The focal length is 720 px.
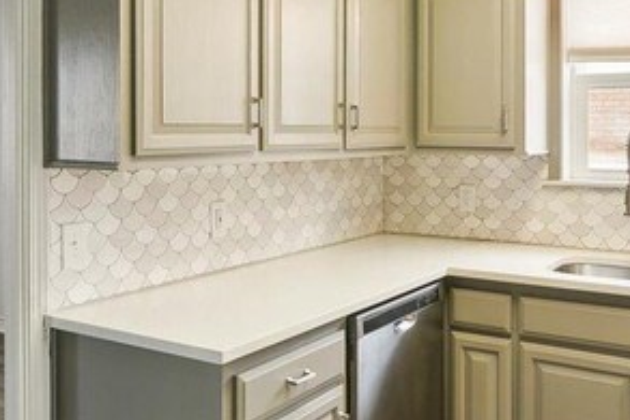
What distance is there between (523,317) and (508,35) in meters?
1.14

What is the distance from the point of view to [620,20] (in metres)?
2.93

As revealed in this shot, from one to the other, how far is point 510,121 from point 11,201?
6.12 ft

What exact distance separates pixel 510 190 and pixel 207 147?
1599mm

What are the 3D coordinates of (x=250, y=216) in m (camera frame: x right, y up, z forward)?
(-0.24, -0.02, 2.81)

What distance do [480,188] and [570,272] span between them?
0.62 metres

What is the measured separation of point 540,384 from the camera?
2550mm

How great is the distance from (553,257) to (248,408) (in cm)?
155

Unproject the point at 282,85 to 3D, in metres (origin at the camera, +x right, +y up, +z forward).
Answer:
(-0.11, 0.42, 2.42)

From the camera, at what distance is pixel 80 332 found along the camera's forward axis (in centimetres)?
205

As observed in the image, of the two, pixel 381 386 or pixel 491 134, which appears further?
pixel 491 134

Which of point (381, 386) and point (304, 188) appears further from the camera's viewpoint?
point (304, 188)

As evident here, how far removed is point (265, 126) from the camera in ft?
7.72

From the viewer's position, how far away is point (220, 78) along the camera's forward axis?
2.18 meters

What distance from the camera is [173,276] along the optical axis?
2.50 metres

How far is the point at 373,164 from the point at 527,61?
3.15 ft

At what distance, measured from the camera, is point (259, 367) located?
1.88 meters

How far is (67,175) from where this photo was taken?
2151mm

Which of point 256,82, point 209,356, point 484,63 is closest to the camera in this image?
point 209,356

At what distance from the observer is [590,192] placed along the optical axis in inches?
118

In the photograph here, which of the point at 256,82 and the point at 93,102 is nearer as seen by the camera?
the point at 93,102

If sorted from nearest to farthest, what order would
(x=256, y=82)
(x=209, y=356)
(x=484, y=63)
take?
(x=209, y=356) → (x=256, y=82) → (x=484, y=63)

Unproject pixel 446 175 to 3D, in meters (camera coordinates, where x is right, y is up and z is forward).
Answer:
(0.63, 0.17, 3.41)
